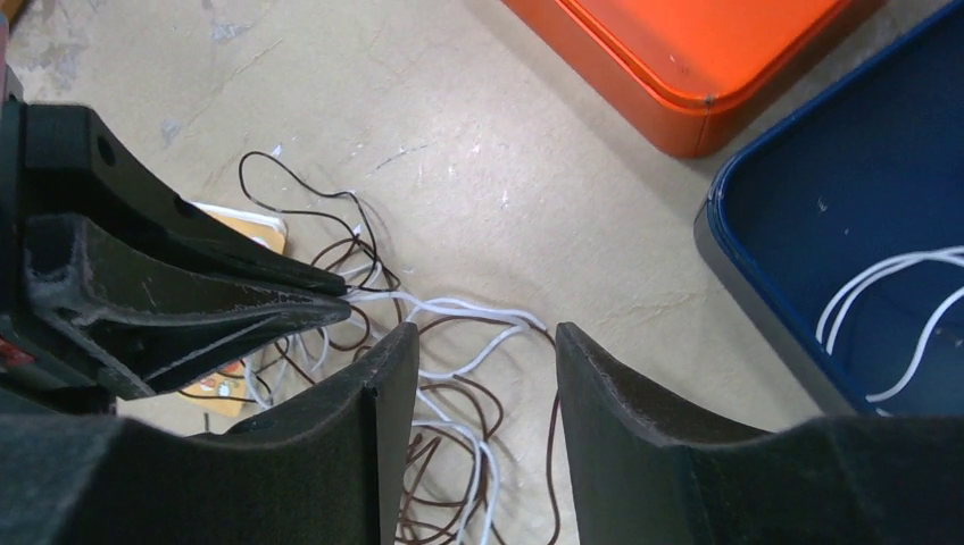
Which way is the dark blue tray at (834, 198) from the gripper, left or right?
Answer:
Right.
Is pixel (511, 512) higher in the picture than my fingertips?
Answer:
No.
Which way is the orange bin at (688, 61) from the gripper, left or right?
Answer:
Right.
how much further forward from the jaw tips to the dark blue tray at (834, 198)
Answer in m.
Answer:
0.063 meters.
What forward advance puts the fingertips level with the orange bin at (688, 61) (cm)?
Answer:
12.2 centimeters.
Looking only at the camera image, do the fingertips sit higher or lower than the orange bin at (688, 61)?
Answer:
Lower.
